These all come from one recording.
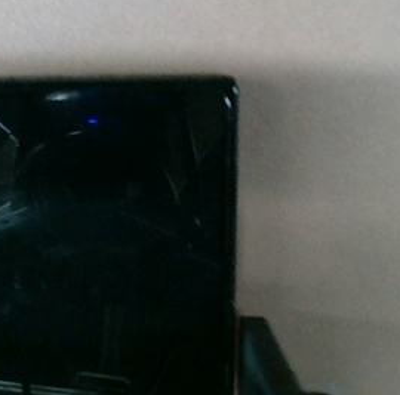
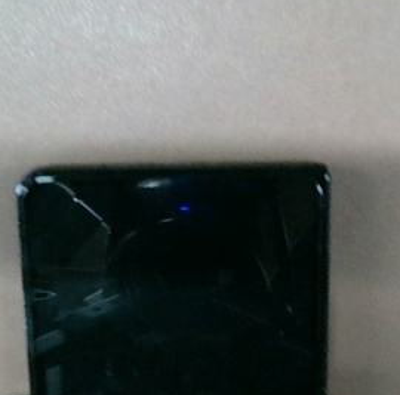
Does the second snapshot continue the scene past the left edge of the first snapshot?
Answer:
yes
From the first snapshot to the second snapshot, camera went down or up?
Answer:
up
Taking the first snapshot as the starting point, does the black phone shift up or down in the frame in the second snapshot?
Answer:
down
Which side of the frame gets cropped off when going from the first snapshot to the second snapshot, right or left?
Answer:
right
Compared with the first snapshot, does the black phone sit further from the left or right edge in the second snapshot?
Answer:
left
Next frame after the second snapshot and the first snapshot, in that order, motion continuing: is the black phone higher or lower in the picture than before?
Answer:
higher
